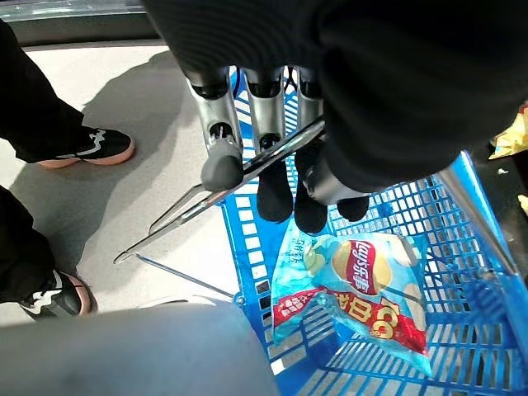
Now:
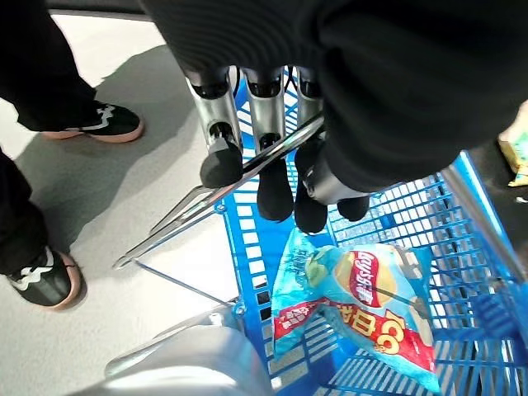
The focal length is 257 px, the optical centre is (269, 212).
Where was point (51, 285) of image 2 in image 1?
[62, 305]
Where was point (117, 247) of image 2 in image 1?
[122, 263]
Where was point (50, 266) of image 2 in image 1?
[60, 288]
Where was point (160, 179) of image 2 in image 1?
[156, 194]
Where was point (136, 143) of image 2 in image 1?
[130, 162]
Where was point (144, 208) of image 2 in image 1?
[144, 223]
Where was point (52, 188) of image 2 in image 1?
[55, 215]
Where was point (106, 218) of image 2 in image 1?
[108, 237]
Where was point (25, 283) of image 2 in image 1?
[38, 307]
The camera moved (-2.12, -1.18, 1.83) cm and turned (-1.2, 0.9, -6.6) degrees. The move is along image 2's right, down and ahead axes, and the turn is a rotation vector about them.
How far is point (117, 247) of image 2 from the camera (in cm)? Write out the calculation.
Same point in image 1: (122, 263)
Lens distortion: small
With the camera's turn undone = (122, 263) rotated by (1.2, -0.9, 6.6) degrees = (112, 240)
Parallax in y = 240 - 247 = -7 px, too small to triangulate
Depth by eye ≈ 57.6 cm
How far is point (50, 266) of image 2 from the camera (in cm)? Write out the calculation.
Same point in image 1: (60, 288)
Lens distortion: small
With the camera's turn undone = (60, 288) rotated by (1.2, -0.9, 6.6) degrees = (47, 258)
Parallax in y = 258 - 266 = -8 px, too small to triangulate
Depth by eye ≈ 50.8 cm
